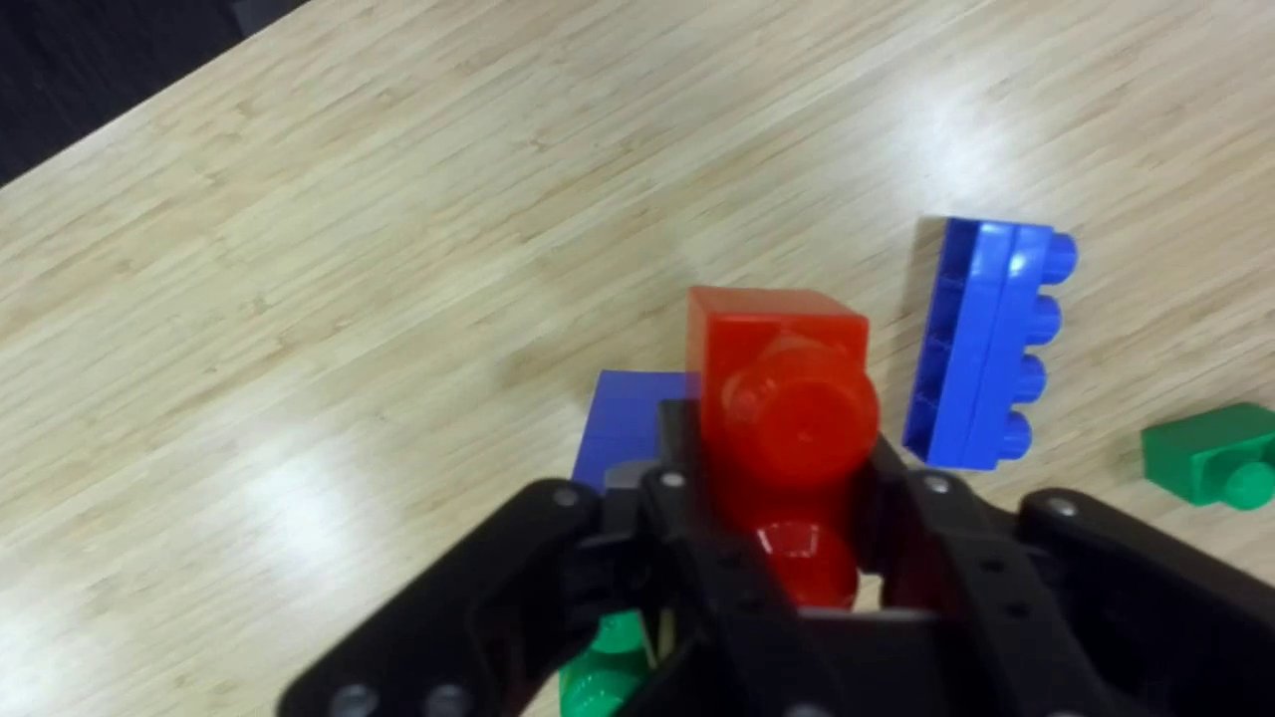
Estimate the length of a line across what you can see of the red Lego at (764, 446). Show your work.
True size ≈ 3.1 cm
Endpoints: (702, 446), (872, 446)
Size in the image = 872 − 702 = 170 px
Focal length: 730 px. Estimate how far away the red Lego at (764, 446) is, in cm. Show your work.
Distance from the camera = focal length × true size / size in the image = 730 × 3.1 / 170 = 13.3 cm
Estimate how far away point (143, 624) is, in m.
0.399
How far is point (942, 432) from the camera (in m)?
0.374
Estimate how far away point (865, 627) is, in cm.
9.5
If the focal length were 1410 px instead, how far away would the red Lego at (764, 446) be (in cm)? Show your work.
Distance from the camera = focal length × true size / size in the image = 1410 × 3.1 / 170 = 25.7 cm
